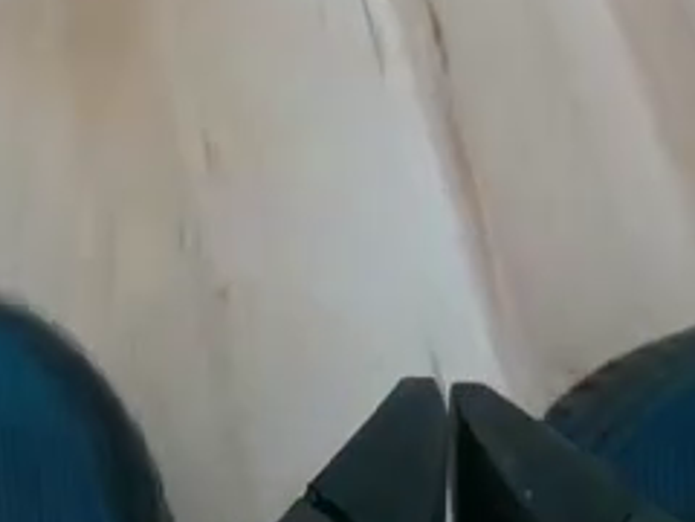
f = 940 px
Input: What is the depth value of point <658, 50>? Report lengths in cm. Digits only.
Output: 22.5
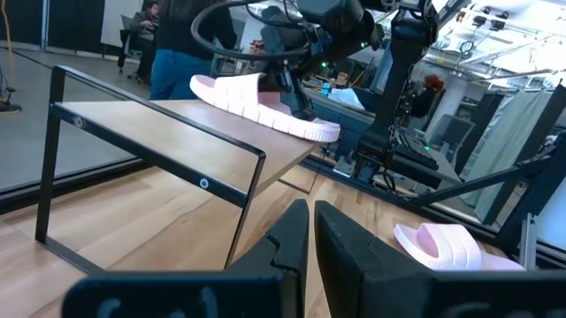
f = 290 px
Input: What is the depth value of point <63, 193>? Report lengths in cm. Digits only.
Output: 36.6
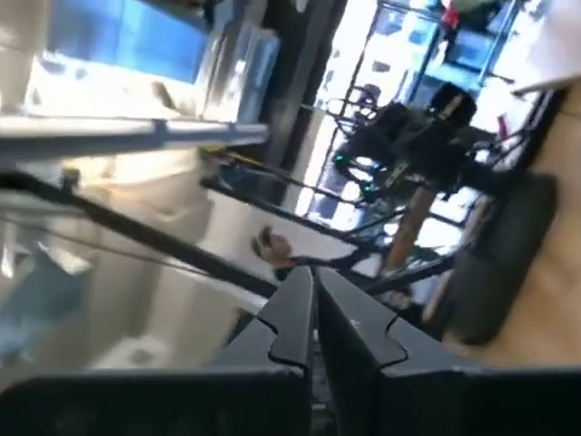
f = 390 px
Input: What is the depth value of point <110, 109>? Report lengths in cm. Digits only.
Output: 288.4
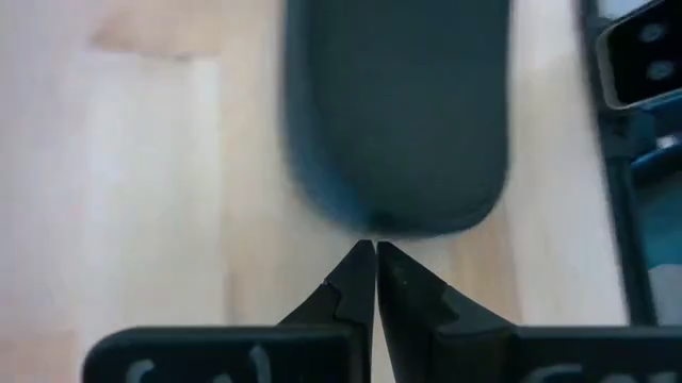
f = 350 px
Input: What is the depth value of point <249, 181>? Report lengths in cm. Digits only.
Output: 14.5
